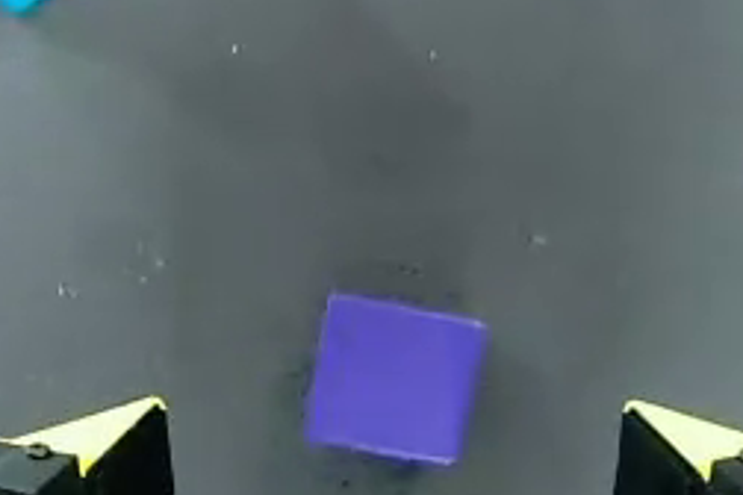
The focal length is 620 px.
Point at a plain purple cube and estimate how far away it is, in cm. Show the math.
Pixel: (393, 390)
Opposite edges: (317, 366), (474, 395)
Size in the image = √((474 − 317)² + (395 − 366)²) = 160 px
Physical size ≈ 3.1 cm
Depth = focal length × physical size ÷ size in the image = 620 × 3.1 ÷ 160 = 12.0 cm
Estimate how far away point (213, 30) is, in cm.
17.0
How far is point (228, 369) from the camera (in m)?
0.145
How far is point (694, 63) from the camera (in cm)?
16.2
